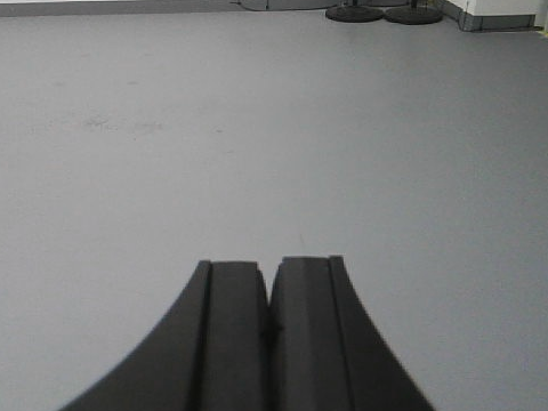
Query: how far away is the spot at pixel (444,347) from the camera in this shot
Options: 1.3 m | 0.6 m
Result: 1.3 m
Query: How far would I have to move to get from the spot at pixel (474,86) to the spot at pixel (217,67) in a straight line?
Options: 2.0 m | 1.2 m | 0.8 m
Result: 1.2 m
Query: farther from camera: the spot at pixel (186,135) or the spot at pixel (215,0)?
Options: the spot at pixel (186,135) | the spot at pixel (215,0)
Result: the spot at pixel (215,0)
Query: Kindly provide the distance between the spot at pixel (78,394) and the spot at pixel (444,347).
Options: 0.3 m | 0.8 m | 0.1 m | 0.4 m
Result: 0.8 m
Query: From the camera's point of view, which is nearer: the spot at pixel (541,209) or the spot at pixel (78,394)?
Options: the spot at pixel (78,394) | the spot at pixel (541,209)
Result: the spot at pixel (78,394)
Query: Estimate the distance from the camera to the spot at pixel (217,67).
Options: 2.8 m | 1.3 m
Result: 2.8 m
